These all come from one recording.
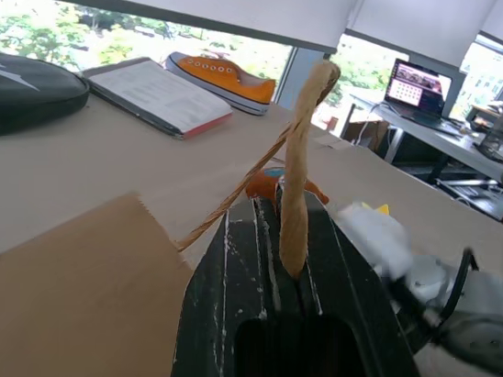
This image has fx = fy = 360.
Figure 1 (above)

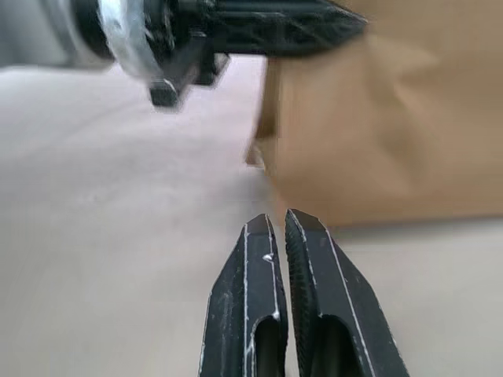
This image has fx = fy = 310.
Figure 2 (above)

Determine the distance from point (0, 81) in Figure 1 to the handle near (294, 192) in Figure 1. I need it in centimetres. Roughly 51.1 centimeters.
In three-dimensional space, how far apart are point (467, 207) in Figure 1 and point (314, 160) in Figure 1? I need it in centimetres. I get 31.1 centimeters.
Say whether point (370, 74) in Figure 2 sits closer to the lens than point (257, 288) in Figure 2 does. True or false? False
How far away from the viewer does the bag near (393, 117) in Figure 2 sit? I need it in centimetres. Approximately 14.0 centimeters.
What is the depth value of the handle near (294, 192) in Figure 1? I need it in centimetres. It's roughly 6.8 centimeters from the lens.
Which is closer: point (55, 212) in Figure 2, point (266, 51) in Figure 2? Closer: point (266, 51) in Figure 2
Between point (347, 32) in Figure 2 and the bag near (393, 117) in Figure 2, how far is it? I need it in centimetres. About 4.3 centimeters apart.
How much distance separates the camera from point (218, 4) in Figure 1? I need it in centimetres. I'd estimate 97.7 centimeters.
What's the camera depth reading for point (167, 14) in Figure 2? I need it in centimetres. Somewhere near 13.1 centimeters.
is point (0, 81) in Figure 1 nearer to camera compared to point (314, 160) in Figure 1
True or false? True
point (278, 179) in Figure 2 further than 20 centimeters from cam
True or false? False
